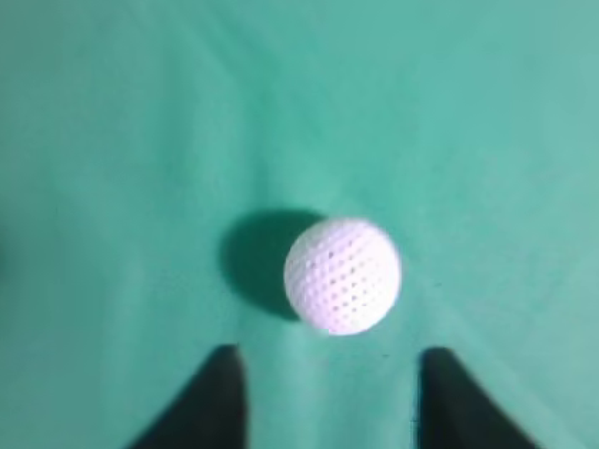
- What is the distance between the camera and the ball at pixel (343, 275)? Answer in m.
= 0.246
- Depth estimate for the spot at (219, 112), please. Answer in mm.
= 290
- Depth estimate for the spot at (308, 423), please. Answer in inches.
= 11.3
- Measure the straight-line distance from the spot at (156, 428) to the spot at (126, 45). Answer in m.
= 0.232
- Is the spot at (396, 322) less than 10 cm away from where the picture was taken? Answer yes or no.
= No.
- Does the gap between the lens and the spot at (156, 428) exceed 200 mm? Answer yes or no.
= No.
